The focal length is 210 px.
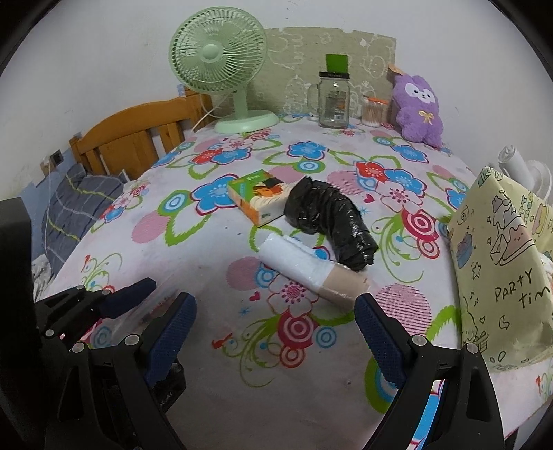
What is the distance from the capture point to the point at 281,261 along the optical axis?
0.565 ft

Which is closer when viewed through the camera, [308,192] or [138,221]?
[308,192]

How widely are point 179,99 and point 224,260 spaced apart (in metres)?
0.641

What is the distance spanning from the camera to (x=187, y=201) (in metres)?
0.273

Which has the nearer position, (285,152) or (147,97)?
(285,152)

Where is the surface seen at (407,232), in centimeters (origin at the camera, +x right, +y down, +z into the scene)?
(14.5, -0.5, 20.2)

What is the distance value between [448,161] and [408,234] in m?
0.329

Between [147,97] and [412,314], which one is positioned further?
[147,97]

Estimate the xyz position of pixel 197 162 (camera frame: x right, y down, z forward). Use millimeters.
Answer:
(-146, -140, 364)

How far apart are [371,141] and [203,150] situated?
35.5 centimetres

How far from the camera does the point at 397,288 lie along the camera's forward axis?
158 millimetres

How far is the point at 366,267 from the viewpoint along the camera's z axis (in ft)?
0.584

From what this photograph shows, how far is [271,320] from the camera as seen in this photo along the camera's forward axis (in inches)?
5.98

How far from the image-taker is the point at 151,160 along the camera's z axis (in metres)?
0.749

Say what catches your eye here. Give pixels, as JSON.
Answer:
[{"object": "yellow paper bag", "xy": [501, 263]}]

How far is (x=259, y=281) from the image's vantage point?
17.8 centimetres

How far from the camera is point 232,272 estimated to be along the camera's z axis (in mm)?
186

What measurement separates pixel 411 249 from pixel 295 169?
0.199 metres
